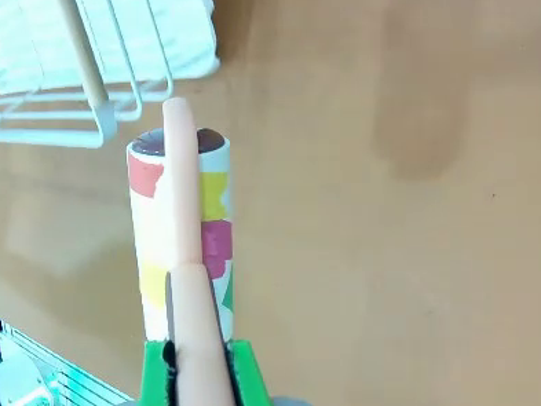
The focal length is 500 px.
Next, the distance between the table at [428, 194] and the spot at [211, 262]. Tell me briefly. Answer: Roughly 20.6 cm.
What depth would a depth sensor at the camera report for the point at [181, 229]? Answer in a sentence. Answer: Its depth is about 17.7 cm.
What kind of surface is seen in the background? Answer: It is a plain, smooth tan or light brown surface with some faint shadows or reflections.
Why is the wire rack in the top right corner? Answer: The wire rack is actually in the top left corner, not the top right.
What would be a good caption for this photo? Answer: A gripper reaches over a patterned cylinder near a wire rack.
